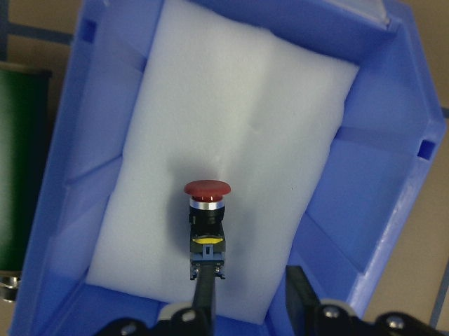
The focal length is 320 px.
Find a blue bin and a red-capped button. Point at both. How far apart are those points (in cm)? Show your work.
Blue bin: pixel (386, 143), depth ≈ 22.9 cm
Red-capped button: pixel (203, 190), depth ≈ 26.9 cm
Offset in the image plane ≈ 13.7 cm
Depth offset = 26.9 - 22.9 = 4.0 cm
Straight-line distance = sqrt(offset in the image plane^2 + depth offset^2) = sqrt(13.7^2 + 4.0^2) = 14.3 cm
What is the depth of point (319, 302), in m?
0.12
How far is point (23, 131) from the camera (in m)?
0.24
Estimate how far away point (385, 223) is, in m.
0.21
